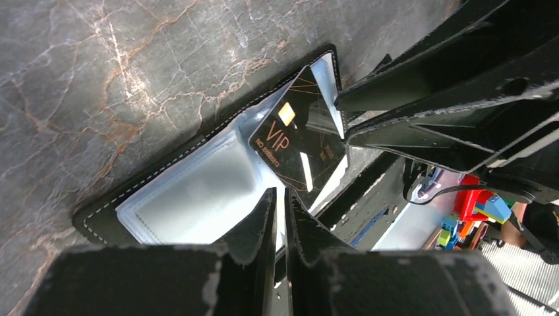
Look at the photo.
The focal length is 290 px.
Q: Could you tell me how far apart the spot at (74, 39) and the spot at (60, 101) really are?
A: Around 20mm
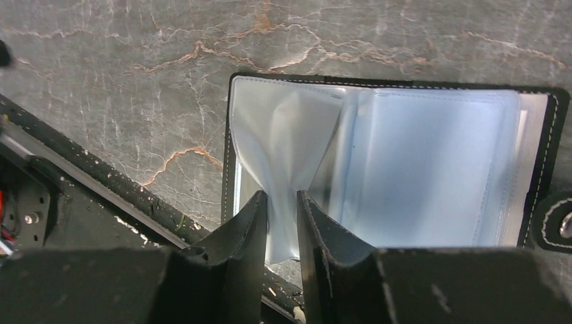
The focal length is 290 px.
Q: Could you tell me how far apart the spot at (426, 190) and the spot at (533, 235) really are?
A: Around 46mm
